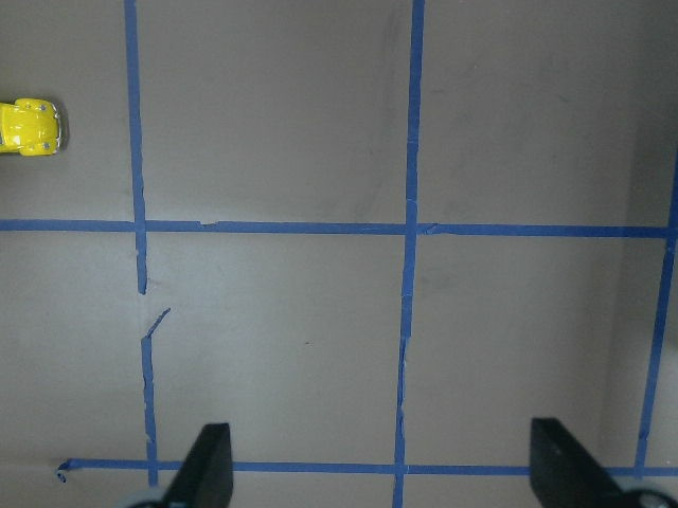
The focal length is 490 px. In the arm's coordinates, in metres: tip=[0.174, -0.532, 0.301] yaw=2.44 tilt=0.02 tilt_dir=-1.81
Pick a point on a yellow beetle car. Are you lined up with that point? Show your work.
Yellow beetle car: at (29, 121)
Spot straight below the gripper: (358, 286)
Error right in the picture ≈ -0.273 m
Error up in the picture ≈ 0.153 m
Picture right, in the arm's axes = (cos(yaw), sin(yaw)) = (cos(2.44), sin(2.44)) = (-0.764, 0.645)
Picture up, in the arm's axes = (-sin(yaw), cos(yaw)) = (-0.645, -0.764)
Move = error right × picture right + error up × picture up = -0.273 × (-0.764, 0.645) + 0.153 × (-0.645, -0.764) = (0.110, -0.293) m
Target = tip + move = (0.174, -0.532) + (0.110, -0.293) = (0.284, -0.825) m
Distance to move = √(0.110² + (-0.293)²) = 0.313 m
Lined up (within 0.02 m)? 0.313 ≥ 0.02, so no
